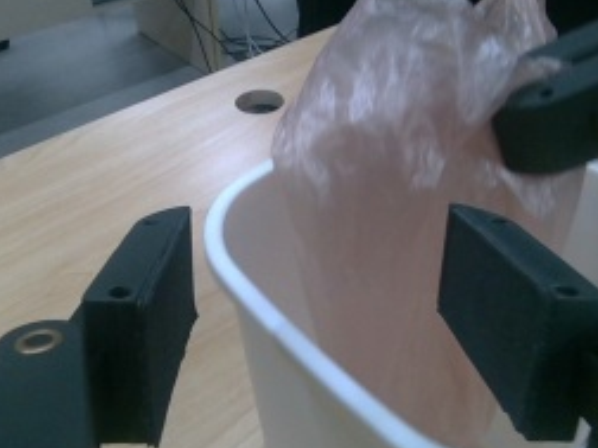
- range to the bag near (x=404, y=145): 5 inches.
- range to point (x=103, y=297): 3 inches.
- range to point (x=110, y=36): 80 inches.
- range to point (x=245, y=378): 11 inches.
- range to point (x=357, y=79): 5 inches.
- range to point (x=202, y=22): 66 inches.
